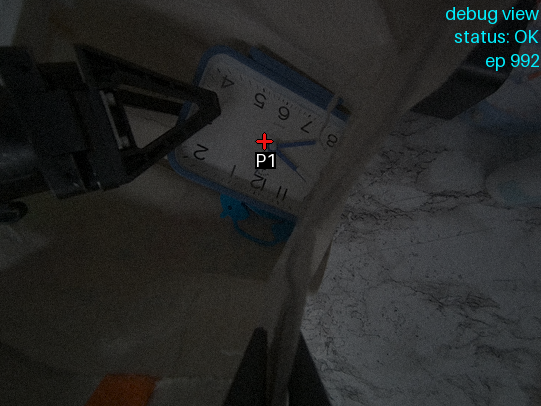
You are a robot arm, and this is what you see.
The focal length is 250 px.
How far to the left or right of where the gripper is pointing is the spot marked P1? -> Left: 1.3 centimetres
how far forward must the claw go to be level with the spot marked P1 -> 13.5 centimetres
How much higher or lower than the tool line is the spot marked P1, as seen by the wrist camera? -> Up: 4.1 centimetres
